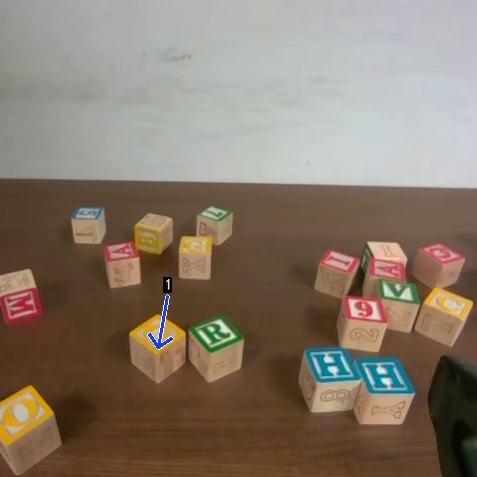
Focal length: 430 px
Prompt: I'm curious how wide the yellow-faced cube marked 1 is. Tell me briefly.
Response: Somewhere near 5cm.

